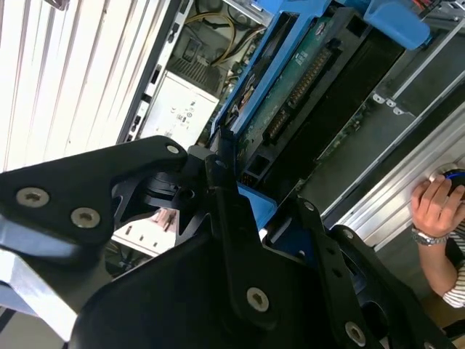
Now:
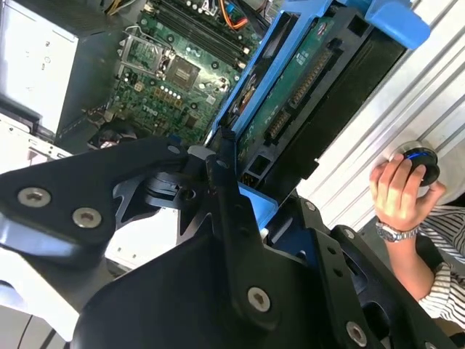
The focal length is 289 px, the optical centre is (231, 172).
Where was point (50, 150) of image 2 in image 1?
hidden
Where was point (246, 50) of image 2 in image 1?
hidden
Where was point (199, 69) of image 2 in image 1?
hidden
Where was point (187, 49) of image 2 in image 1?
hidden
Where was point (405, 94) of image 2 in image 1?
[446, 127]
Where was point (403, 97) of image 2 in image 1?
[445, 129]
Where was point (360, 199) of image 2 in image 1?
[400, 210]
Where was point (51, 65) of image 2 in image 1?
[190, 120]
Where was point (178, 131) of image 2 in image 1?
hidden
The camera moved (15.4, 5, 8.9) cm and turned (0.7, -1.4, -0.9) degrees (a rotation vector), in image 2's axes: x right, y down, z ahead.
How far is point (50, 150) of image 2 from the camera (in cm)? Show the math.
Same point in image 1: hidden, so can't triangulate
Depth by eye ≈ 36.2 cm
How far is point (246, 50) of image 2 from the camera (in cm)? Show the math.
Same point in image 1: hidden, so can't triangulate
Depth by eye ≈ 39.9 cm
